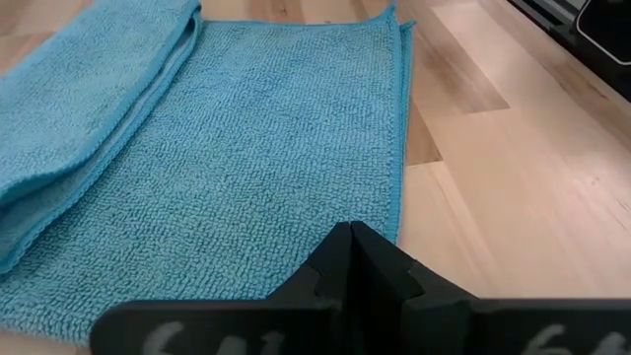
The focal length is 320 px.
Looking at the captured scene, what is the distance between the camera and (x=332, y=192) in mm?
127

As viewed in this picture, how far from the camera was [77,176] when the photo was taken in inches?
5.33

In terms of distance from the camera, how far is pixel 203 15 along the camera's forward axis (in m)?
0.23

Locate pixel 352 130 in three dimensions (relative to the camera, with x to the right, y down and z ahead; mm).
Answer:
(16, -23, 147)

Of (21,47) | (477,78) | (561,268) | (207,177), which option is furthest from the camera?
(21,47)

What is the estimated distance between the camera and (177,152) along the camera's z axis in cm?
14.5

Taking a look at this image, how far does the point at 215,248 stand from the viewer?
11.6 cm

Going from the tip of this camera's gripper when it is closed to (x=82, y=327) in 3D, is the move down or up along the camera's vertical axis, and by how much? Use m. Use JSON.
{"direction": "down", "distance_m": 0.027}

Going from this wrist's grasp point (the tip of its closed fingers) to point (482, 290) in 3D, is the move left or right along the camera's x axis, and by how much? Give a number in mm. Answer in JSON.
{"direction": "right", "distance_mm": 41}

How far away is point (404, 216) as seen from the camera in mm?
118

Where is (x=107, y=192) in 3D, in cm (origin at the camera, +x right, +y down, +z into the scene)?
(-8.8, 0.5, 13.3)

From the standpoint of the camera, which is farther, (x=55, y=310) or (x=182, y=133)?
(x=182, y=133)

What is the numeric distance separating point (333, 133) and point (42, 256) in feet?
0.40

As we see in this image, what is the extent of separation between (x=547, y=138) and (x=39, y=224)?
208mm

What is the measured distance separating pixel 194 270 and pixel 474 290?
0.304 ft

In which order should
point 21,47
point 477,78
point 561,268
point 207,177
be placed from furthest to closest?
point 21,47 > point 477,78 > point 207,177 > point 561,268

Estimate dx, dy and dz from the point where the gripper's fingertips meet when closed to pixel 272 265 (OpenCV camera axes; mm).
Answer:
(-26, 10, 1)

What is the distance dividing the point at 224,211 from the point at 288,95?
7.3 cm

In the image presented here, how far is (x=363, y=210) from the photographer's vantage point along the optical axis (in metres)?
0.12

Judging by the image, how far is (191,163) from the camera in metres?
0.14

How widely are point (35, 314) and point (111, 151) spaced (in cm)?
7.1

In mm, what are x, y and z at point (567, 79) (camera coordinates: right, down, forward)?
(126, -52, 160)

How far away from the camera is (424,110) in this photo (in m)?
0.15

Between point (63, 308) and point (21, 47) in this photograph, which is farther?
point (21, 47)

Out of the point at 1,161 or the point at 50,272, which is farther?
the point at 1,161

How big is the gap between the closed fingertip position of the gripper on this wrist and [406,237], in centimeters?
2.1

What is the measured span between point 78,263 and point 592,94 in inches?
9.16
